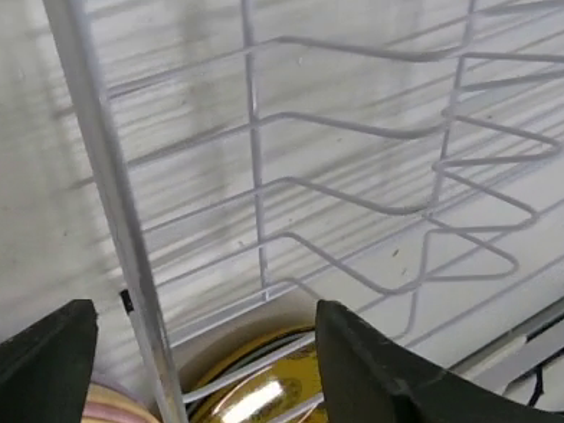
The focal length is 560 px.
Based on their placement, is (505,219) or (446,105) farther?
(505,219)

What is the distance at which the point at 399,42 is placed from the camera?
26.2cm

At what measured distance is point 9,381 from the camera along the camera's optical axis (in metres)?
0.086

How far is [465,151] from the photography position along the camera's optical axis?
34.4 cm

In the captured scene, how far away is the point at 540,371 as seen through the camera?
643 millimetres

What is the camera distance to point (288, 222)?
0.288m

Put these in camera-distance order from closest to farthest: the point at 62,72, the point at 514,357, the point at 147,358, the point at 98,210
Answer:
the point at 62,72
the point at 98,210
the point at 147,358
the point at 514,357

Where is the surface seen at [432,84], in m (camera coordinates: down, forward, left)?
(-0.063, 0.291, -0.074)

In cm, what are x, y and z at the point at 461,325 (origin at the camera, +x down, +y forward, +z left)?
(10.1, 50.2, -15.6)

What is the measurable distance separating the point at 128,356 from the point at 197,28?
0.531 feet

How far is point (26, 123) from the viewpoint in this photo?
18.2 centimetres

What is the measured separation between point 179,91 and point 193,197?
0.167 ft

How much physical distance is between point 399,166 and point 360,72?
0.073 m

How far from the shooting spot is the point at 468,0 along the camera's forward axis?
0.272 metres

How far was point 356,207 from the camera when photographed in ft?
1.031

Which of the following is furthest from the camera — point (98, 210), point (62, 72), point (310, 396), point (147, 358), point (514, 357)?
point (514, 357)

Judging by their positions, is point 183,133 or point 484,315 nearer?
point 183,133

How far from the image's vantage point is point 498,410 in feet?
0.241

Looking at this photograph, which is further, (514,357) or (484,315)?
(514,357)

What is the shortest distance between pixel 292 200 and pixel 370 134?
51 millimetres

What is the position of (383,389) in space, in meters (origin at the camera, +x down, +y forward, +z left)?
(0.027, 0.086, -0.015)

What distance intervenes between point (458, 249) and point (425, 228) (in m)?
0.058

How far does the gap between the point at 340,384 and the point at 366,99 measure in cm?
17.8
